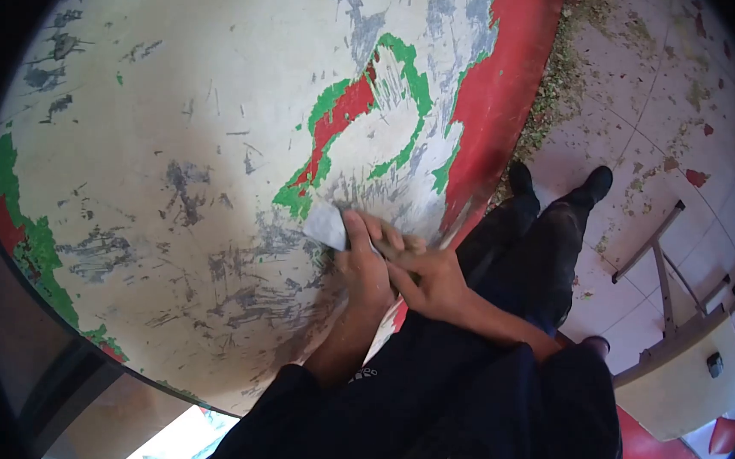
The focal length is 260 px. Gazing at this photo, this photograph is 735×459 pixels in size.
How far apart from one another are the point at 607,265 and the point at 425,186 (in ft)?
3.938

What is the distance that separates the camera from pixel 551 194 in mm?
1024

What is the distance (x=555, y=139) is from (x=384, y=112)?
1.081 m

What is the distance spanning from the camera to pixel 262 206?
211 mm

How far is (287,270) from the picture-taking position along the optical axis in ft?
0.942

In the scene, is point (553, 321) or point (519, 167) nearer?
point (553, 321)

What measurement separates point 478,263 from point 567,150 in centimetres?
88.9

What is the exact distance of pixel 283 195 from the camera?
224 mm

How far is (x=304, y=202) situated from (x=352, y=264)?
8.2 centimetres

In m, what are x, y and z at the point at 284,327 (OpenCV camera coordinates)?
(-0.122, 0.139, 0.348)

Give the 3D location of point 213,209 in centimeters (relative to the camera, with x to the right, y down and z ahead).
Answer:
(-11.4, -1.6, 17.1)

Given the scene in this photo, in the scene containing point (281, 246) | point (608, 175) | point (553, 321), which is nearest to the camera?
point (281, 246)

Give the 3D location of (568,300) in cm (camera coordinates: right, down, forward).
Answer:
(44.0, 15.0, 44.1)

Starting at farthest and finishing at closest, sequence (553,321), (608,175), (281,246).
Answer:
(608,175) → (553,321) → (281,246)

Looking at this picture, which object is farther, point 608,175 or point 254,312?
point 608,175

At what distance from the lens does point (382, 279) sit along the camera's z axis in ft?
0.908

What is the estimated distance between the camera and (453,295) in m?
0.281

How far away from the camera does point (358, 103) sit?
0.746 feet

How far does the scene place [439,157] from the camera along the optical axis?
1.454 feet

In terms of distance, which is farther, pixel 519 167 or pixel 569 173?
pixel 519 167

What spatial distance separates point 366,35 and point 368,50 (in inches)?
0.59

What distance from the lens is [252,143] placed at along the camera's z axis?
169 millimetres

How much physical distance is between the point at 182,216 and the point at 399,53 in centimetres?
24.1
